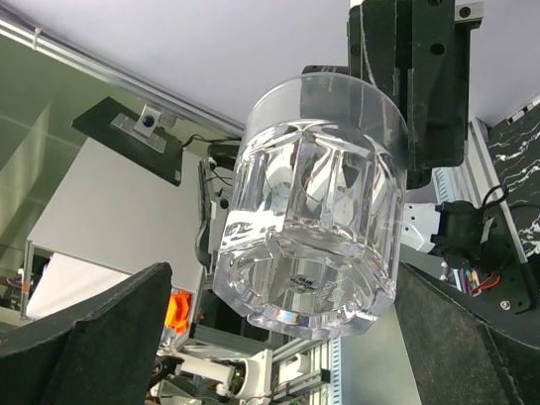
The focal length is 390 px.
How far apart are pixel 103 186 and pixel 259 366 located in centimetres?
168.9

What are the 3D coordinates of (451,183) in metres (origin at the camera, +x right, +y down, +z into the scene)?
(0.366, -0.038, 0.767)

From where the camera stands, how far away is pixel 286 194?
5.24 inches

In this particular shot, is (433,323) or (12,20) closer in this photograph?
(433,323)

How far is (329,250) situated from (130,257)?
229.1 centimetres

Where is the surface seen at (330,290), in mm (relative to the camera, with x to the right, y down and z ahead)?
(21, 31, 135)

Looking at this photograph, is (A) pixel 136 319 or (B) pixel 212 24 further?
(B) pixel 212 24

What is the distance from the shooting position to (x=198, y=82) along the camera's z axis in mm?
775

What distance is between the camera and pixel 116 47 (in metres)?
0.73

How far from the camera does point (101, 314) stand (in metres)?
0.09

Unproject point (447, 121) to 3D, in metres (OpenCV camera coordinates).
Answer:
(0.104, -0.048, 0.225)

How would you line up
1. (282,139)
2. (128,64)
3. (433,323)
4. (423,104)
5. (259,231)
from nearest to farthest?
(433,323) → (259,231) → (282,139) → (423,104) → (128,64)

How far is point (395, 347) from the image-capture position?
735 mm

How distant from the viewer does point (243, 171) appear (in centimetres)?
15.8

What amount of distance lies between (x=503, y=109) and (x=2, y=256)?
547.1 centimetres

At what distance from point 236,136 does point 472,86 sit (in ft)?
1.56

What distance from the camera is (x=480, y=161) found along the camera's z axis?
720 millimetres

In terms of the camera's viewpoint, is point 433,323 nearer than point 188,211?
Yes

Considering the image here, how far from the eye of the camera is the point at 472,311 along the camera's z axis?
0.09m

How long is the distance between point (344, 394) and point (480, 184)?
514 millimetres

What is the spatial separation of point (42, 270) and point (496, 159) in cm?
305.5

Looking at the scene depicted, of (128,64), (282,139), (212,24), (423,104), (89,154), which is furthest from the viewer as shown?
(89,154)

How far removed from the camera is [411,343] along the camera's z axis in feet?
0.41
